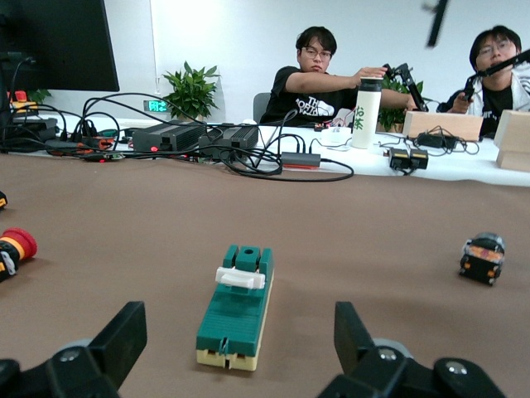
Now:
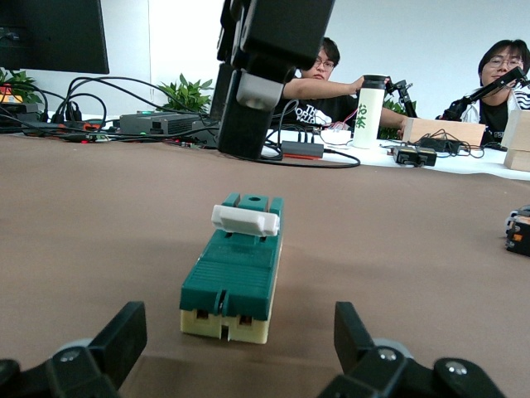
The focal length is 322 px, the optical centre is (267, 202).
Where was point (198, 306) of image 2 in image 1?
[208, 347]
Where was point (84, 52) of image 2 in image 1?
[95, 74]
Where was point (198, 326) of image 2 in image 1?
[208, 359]
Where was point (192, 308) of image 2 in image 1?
[204, 348]
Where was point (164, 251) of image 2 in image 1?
[181, 289]
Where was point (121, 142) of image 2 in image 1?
[135, 159]
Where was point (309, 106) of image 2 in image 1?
[311, 98]
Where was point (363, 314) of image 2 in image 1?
[329, 343]
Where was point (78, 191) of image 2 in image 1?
[106, 225]
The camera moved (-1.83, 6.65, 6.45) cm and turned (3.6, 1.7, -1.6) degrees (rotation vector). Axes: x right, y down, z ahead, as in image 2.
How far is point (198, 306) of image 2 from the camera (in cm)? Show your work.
In image 1: (208, 347)
Lens distortion: small
With the camera's turn undone = (208, 347) rotated by (-3.6, -1.7, 1.6) degrees = (192, 371)
Parallax in y = 371 − 306 = 65 px
Pixels from centre = 371 − 202 = 169 px
Depth = (focal length × move down − pixels from centre × move ahead) / parallax = (322 × 6.65 − 169 × 6.45) / 65 = (2141.3 − 1090.05) / 65 = 1051.25 / 65 = 16.2 cm
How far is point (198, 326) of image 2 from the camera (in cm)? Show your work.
In image 1: (208, 359)
Lens distortion: small
With the camera's turn undone = (208, 359) rotated by (-3.6, -1.7, 1.6) degrees = (191, 384)
Parallax in y = 384 − 326 = 58 px
Pixels from centre = 384 − 202 = 182 px
Depth = (focal length × move down − pixels from centre × move ahead) / parallax = (322 × 6.65 − 182 × 6.45) / 58 = (2141.3 − 1173.9) / 58 = 967.4 / 58 = 16.7 cm
